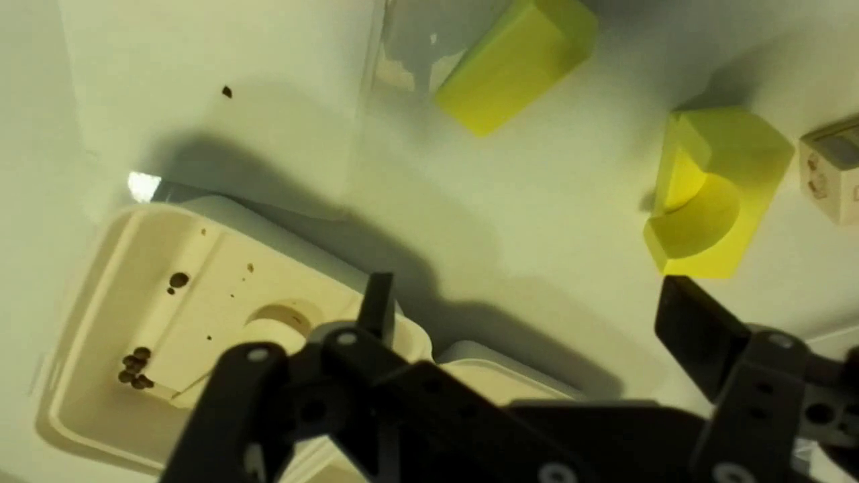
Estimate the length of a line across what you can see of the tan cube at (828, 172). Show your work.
True size ≈ 4.0 cm
Endpoints: (828, 125), (828, 217)
Size in pixels = 217 − 125 = 92 px
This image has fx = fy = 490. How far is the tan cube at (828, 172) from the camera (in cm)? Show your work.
Distance = focal length × true size ÷ size in pixels = 490 × 4.0 ÷ 92 = 21.3 cm
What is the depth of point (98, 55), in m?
0.203
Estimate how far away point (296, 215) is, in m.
0.250
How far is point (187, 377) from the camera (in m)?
0.334
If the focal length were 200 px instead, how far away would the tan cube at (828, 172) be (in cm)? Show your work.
Distance = focal length × true size ÷ size in pixels = 200 × 4.0 ÷ 92 = 8.7 cm
